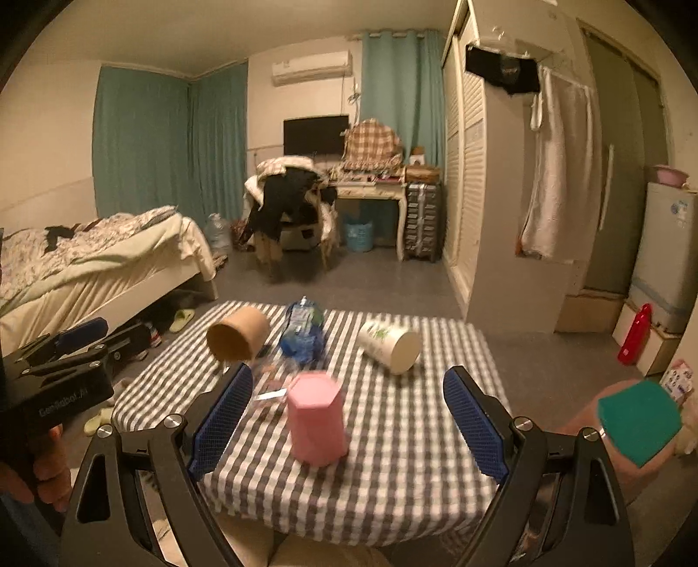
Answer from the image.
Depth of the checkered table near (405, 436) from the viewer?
about 0.288 m
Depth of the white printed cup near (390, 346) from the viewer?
about 0.370 m
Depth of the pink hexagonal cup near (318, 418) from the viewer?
about 0.227 m
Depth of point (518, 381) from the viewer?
about 1.008 m
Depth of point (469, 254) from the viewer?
about 1.627 m
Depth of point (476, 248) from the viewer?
about 1.235 m
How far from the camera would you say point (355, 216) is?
about 2.803 m
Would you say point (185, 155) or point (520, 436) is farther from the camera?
point (185, 155)
